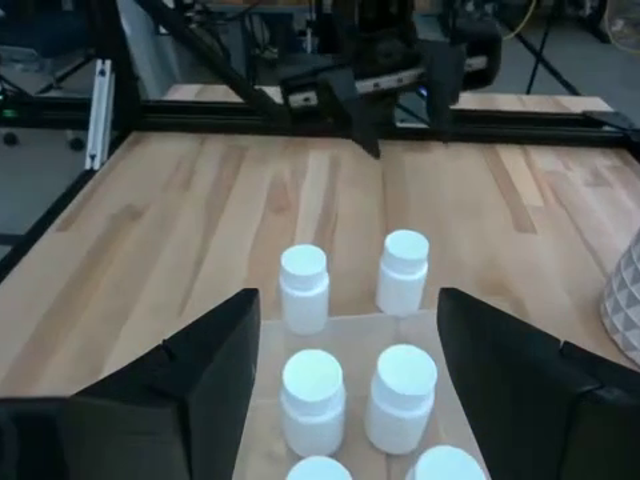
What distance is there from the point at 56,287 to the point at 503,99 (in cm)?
69.2

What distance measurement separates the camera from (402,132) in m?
0.628

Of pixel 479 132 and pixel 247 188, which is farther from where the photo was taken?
pixel 479 132

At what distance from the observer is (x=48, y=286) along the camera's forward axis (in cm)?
41.0

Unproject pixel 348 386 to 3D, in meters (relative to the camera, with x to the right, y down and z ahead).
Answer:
(0.022, 0.112, 0.333)

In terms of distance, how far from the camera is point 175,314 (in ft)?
1.270

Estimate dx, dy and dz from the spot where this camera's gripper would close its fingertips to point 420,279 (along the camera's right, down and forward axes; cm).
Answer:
(7.3, 1.4, 24.9)

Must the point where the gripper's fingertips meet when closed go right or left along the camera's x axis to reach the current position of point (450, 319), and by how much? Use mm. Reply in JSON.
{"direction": "right", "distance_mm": 22}

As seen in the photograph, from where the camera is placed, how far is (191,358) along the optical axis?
69mm

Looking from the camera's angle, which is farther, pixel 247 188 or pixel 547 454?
pixel 247 188

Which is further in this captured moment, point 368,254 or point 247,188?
point 247,188

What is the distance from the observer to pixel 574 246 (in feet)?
1.507

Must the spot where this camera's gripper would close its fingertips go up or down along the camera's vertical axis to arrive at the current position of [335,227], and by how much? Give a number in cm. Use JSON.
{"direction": "up", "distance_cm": 3.2}

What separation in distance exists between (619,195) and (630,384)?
57.3 cm

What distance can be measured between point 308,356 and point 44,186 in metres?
2.210

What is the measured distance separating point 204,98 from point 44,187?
5.574ft

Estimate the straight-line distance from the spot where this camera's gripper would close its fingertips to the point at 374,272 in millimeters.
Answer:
324

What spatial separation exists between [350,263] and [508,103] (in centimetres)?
45.9

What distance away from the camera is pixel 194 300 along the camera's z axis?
1.312 feet

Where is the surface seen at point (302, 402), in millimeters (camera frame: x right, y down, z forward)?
(-10, 91, 246)

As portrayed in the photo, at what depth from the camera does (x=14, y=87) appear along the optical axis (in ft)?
2.252

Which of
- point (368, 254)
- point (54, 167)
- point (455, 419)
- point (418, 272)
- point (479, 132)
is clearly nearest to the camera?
point (455, 419)

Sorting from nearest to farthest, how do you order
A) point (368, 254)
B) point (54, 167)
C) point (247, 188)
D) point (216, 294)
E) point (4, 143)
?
point (216, 294), point (368, 254), point (247, 188), point (54, 167), point (4, 143)

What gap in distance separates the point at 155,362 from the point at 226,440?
21 mm

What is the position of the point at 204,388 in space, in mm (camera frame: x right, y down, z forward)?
(-17, 22, 64)

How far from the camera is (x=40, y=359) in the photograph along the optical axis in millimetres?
349

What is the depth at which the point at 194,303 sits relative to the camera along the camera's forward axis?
39.7 cm
